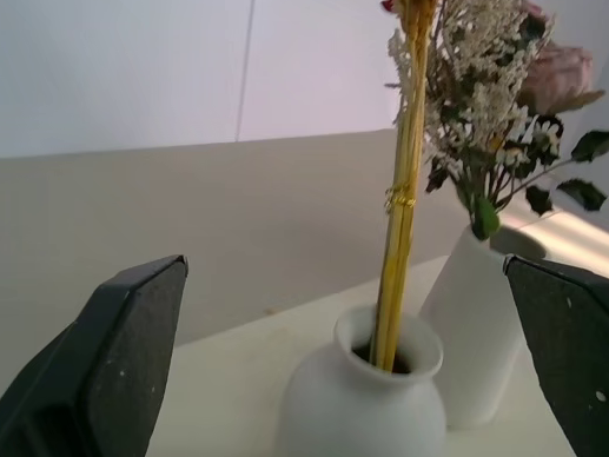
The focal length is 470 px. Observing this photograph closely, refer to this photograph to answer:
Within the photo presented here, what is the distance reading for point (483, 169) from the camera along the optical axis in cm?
27.8

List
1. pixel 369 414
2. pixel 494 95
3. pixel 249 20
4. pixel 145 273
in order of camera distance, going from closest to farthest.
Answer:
pixel 145 273
pixel 369 414
pixel 494 95
pixel 249 20

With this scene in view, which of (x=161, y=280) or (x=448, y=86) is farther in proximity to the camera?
(x=448, y=86)

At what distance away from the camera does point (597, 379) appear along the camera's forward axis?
73 mm

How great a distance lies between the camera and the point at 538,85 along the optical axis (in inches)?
9.68

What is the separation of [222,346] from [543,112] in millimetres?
273

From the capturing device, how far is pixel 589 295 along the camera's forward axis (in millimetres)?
76

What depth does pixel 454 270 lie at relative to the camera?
304 mm

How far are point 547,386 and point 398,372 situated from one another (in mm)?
129

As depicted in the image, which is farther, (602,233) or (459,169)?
(602,233)

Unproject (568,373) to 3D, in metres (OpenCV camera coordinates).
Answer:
(0.047, 0.026, 0.081)

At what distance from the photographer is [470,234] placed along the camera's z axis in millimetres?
298

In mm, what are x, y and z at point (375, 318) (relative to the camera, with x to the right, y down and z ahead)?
(32, 41, 212)

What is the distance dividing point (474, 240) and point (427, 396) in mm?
129

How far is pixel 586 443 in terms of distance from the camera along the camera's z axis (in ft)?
0.25

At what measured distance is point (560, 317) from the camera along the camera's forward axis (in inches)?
3.28

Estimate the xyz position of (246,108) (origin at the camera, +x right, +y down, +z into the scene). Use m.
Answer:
(-0.093, -0.194, 0.756)

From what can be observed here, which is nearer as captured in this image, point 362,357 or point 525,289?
point 525,289

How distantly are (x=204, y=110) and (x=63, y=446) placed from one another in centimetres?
69.4

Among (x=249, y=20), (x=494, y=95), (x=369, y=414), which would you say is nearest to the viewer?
(x=369, y=414)

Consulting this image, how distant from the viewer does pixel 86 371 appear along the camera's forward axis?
6.1 centimetres

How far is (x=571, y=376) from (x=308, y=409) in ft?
0.45

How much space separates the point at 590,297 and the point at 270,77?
736 mm
